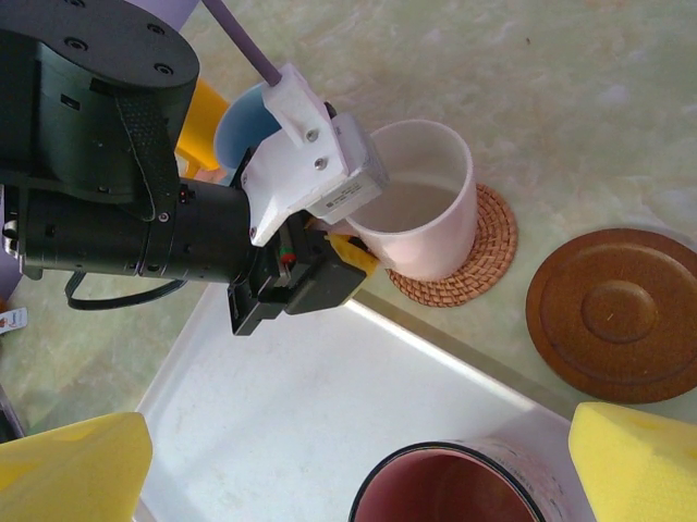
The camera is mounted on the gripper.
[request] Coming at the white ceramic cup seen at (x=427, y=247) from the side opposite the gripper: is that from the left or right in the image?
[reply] right
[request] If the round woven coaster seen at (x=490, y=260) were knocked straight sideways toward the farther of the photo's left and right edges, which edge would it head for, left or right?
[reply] left
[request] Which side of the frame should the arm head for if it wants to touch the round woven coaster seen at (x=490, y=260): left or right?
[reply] right
